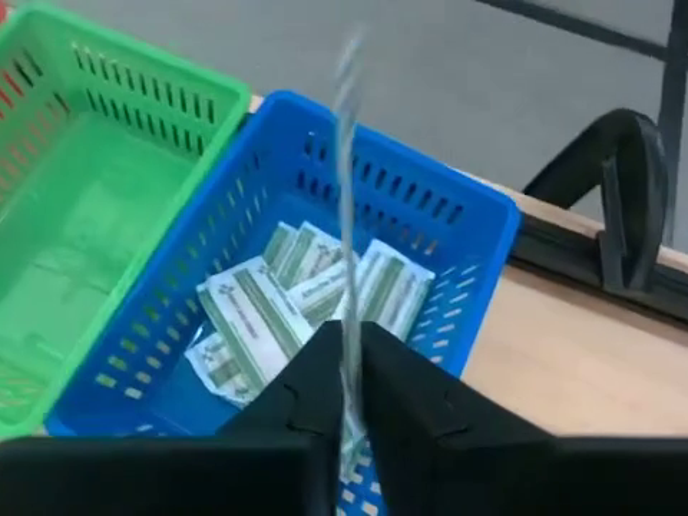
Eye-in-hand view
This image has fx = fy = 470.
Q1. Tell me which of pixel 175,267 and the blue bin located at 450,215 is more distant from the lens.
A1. Of pixel 175,267 and the blue bin located at 450,215, the more distant from the viewpoint is the blue bin located at 450,215.

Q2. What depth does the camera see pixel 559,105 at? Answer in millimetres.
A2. Relative to the camera, pixel 559,105 sits at a depth of 1471 mm.

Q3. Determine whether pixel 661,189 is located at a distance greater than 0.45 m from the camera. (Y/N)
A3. N

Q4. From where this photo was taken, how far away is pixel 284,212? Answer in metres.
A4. Pixel 284,212 appears at a camera distance of 0.231 m.

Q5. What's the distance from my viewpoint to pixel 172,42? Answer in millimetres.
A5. Pixel 172,42 appears at a camera distance of 1352 mm.

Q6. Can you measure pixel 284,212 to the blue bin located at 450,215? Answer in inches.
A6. Between pixel 284,212 and the blue bin located at 450,215, the distance is 3.2 in.

